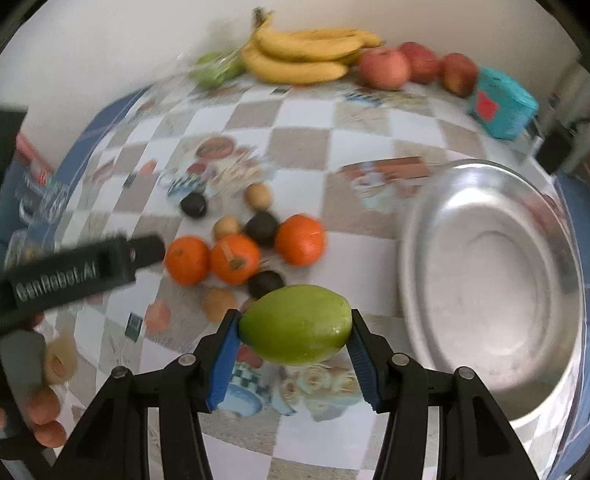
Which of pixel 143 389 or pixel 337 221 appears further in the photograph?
pixel 337 221

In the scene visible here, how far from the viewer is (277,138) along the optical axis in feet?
0.796

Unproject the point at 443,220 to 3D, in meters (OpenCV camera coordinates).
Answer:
(0.129, -0.019, 0.177)

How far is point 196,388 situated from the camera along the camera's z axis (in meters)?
0.062

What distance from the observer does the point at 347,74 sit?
0.980 ft

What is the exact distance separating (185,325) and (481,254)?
263 mm

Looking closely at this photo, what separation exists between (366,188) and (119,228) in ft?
0.910

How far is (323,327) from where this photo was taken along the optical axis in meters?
0.091

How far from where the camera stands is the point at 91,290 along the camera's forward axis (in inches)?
2.51

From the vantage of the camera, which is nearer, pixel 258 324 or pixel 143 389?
pixel 143 389

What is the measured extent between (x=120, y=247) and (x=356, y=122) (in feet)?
0.839

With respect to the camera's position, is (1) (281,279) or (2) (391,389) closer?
(2) (391,389)

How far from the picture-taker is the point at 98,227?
236mm

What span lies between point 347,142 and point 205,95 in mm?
263

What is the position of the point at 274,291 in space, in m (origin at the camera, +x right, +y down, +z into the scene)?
(-0.009, 0.023, 0.105)

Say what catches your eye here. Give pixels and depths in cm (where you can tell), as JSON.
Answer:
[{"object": "metal tray", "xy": [496, 371]}, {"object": "table", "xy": [299, 143], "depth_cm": 23.5}]

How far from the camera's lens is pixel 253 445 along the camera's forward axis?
0.407ft

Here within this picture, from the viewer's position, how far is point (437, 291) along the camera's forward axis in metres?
0.156
